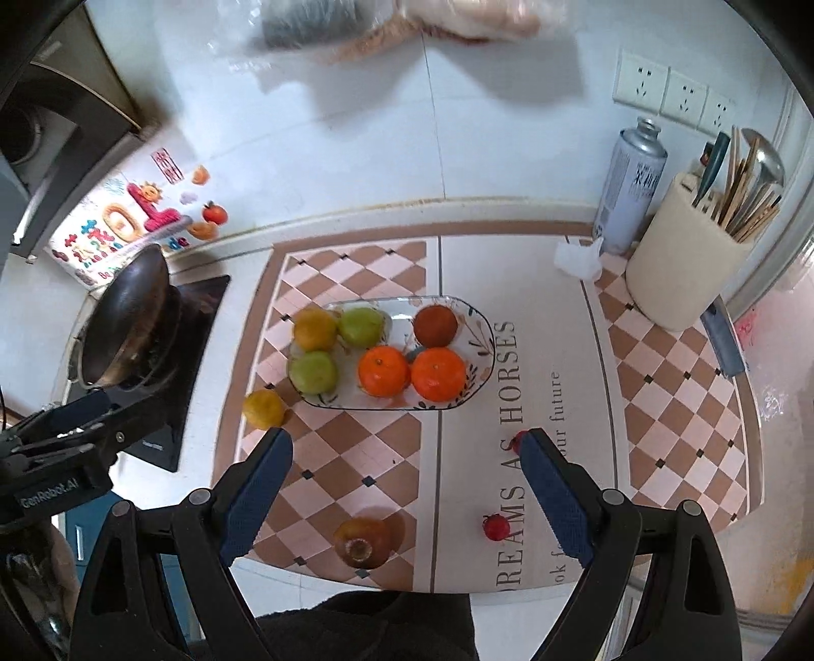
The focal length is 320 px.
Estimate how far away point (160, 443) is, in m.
0.422
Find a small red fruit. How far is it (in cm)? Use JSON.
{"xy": [496, 526], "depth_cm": 29.0}
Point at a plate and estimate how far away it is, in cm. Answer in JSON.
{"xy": [473, 342], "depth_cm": 40.5}
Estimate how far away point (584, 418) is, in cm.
34.5
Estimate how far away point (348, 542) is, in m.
0.278
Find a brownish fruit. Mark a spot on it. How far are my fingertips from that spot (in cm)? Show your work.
Where the fingertips would meet: at (407, 432), depth ≈ 12.9 cm
Brownish fruit: at (433, 324), depth ≈ 37.7 cm
Forward = object depth - fingertip depth = 37.7 - 12.9 = 24.8 cm
Right of the fingertips ≈ 3.4 cm
Down from the fingertips ≈ -6.2 cm
Total distance = sqrt(forward^2 + right^2 + down^2) = sqrt(24.8^2 + 3.4^2 + (-6.2)^2) = 25.8 cm
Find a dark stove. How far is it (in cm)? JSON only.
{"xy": [159, 448], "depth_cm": 41.8}
